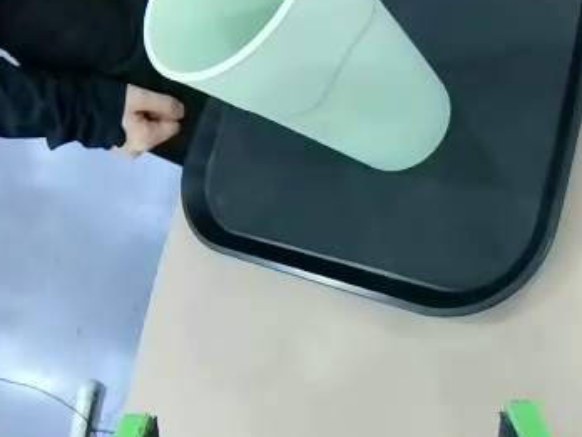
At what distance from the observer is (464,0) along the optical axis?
33.9 centimetres

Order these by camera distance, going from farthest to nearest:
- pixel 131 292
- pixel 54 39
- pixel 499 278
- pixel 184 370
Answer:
pixel 131 292 > pixel 54 39 > pixel 184 370 > pixel 499 278

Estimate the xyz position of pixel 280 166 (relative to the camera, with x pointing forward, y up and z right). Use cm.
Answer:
(39.1, 3.4, -0.7)

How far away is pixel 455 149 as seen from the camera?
0.321 m

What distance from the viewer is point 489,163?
30.8 centimetres

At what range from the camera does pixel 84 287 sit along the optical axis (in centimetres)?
189.6

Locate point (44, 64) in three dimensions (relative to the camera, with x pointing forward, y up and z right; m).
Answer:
(0.531, 0.147, -0.235)

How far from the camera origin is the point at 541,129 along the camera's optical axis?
0.295m

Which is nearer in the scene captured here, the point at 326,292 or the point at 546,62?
the point at 546,62

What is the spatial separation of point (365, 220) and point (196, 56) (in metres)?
0.141

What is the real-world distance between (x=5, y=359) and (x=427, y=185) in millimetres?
2221

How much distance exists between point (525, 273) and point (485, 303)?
0.025 m

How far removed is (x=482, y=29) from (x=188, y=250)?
248 millimetres

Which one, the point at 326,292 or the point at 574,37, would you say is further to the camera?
the point at 326,292

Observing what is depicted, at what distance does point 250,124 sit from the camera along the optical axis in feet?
1.366

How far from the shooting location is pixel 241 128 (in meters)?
0.420

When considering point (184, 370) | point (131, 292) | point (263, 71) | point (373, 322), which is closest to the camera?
point (263, 71)

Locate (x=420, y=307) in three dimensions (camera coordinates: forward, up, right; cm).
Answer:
(30.0, -4.5, 6.6)

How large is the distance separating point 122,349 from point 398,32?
1624 millimetres

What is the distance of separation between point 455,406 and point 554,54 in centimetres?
19.5

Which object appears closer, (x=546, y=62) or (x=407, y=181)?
(x=546, y=62)

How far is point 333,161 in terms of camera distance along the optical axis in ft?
1.204

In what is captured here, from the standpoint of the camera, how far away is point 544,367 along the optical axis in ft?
0.884
